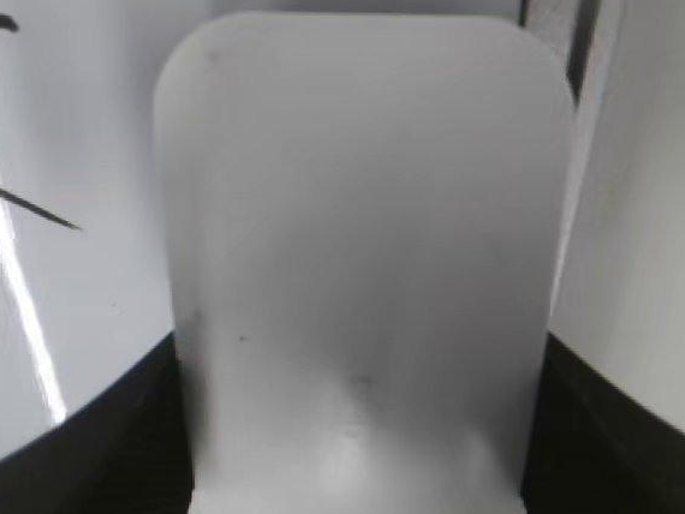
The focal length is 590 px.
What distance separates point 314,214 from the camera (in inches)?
3.54

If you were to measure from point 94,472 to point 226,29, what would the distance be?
2.34 inches

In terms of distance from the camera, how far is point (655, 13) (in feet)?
0.36

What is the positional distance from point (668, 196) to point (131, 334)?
5.13 inches

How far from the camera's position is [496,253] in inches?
3.63

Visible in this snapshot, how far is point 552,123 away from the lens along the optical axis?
85mm

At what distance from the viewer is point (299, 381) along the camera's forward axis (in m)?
0.10

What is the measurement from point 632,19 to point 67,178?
118 millimetres

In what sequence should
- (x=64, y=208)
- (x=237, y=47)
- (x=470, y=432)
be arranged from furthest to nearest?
(x=64, y=208) → (x=470, y=432) → (x=237, y=47)

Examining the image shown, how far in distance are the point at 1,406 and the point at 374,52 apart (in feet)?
0.47

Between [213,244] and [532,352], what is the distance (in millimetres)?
55

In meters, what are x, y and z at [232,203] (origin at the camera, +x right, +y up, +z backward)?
(-0.017, 0.008, -0.090)

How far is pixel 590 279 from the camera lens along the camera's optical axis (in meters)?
0.14

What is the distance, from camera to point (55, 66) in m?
0.12

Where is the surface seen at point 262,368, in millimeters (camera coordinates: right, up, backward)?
(-13, -18, -99)

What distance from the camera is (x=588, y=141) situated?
123 millimetres

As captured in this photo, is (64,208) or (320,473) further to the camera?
(64,208)

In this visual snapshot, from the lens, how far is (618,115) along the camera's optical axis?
0.12m

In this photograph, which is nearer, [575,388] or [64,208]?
[575,388]

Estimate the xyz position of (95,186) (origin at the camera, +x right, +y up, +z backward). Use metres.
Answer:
(-0.053, 0.015, -0.128)

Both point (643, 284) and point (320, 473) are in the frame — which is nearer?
point (320, 473)

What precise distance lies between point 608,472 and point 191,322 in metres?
0.06

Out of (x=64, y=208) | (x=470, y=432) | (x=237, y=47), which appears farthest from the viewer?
(x=64, y=208)
